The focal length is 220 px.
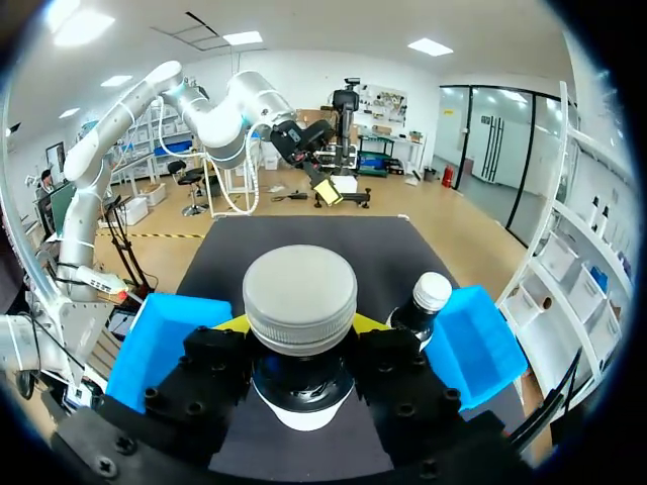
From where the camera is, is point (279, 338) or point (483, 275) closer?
point (279, 338)

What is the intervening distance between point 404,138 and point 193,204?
4212 mm

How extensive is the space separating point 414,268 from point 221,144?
55.2 cm

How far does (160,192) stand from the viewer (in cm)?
254.6

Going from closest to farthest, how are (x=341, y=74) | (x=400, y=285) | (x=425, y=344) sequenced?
(x=425, y=344)
(x=400, y=285)
(x=341, y=74)

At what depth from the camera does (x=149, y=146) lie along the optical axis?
10.893 feet

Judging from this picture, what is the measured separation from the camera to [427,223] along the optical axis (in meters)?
2.392

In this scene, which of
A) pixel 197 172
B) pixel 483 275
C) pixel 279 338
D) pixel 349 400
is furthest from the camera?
pixel 197 172

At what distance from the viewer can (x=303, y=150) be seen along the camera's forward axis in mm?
380

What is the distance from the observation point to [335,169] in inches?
102.96

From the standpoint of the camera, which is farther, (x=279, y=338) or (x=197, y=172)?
(x=197, y=172)

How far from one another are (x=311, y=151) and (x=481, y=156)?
416.2 cm

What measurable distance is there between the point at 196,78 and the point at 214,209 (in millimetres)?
3230

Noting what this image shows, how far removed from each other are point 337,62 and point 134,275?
4671 millimetres

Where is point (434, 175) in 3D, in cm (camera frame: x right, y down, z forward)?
(257.8, -129.7, 386.0)

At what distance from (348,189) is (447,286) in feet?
7.977

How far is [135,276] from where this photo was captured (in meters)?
1.381

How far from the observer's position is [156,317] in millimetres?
297

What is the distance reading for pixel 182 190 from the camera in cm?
293.1

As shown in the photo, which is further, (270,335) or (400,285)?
(400,285)

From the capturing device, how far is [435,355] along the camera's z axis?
276 mm

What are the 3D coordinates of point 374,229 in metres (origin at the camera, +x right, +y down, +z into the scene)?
(0.200, -0.022, 0.664)

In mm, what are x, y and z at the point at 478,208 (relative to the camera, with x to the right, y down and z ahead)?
(2984, -502, 2955)
